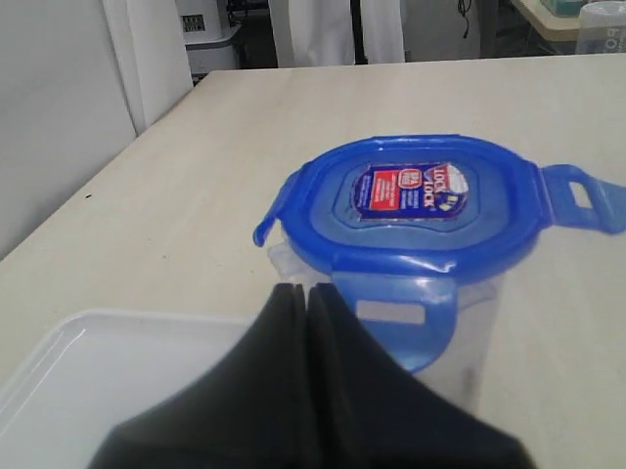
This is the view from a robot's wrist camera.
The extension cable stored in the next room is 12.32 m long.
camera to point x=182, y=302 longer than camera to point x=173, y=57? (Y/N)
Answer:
N.
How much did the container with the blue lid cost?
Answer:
I can't tell the container's price from the photo.
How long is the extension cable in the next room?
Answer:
The extension cable in the next room is 12.32 m long.
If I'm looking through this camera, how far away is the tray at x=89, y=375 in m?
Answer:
0.328 m.
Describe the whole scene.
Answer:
A clear container with a blue clip-on lid sits on a pale wooden table, with a white tray-like object at the lower left. A dark, blurry gripper reaches in from the bottom edge. Part of another table and some white equipment can be seen in the background.
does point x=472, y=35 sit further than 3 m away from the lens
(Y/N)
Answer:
N.
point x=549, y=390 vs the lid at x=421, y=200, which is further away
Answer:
Point x=549, y=390.
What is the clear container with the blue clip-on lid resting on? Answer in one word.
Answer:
Table
